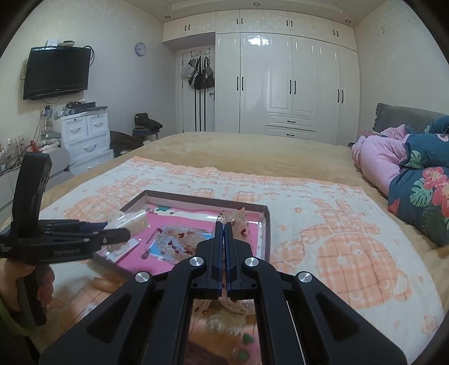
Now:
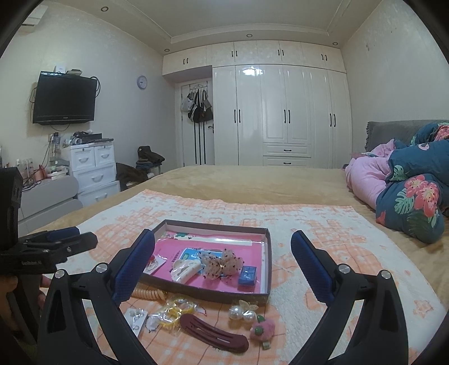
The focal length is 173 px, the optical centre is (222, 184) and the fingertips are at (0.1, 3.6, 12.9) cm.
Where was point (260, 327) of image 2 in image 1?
[245, 352]
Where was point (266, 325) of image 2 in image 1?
[254, 350]
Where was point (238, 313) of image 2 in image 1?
[218, 328]
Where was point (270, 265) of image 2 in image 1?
[268, 255]
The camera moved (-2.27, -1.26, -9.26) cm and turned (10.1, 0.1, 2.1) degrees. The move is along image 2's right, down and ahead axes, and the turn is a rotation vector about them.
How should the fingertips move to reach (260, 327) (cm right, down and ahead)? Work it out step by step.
Match in image 1: (245, 352)
Lens distortion: too large to triangulate
Estimated depth: about 17.0 cm
Right of the camera: about 5.1 cm
Down from the camera: about 19.4 cm
Offset = (right, down, depth) - fingertips = (5.1, 19.4, 17.0) - (0.1, 3.6, 12.9) = (5.0, 15.8, 4.1) cm
Would closing now pinch that exact spot? no
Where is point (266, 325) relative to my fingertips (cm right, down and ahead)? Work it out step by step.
Match in image 1: (254, 350)
Lens distortion: too large to triangulate
Estimated depth: about 17.3 cm
Right of the camera: about 6.0 cm
Down from the camera: about 19.4 cm
Offset = (right, down, depth) - fingertips = (6.0, 19.4, 17.3) - (0.1, 3.6, 12.9) = (5.9, 15.8, 4.4) cm
Would closing now pinch that exact spot? no
